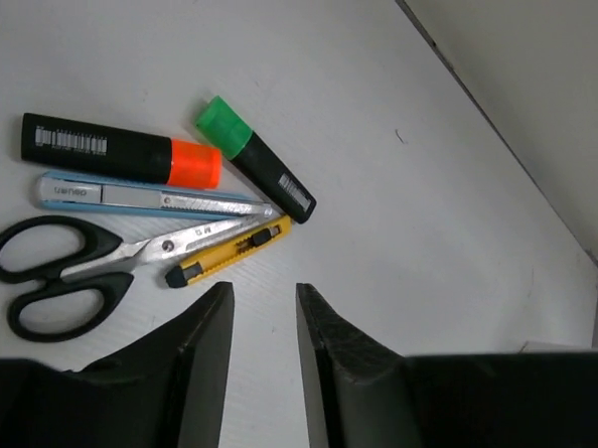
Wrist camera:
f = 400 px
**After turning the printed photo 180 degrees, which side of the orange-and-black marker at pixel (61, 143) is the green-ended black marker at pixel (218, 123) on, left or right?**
Left

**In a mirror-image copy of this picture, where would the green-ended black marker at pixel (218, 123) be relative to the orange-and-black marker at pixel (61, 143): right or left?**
Left

